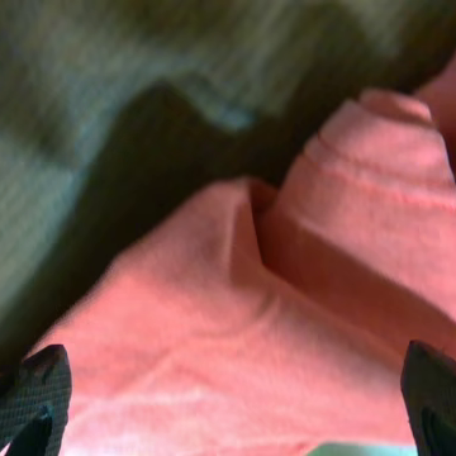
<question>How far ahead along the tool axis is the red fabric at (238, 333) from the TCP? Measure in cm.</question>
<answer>~1 cm</answer>
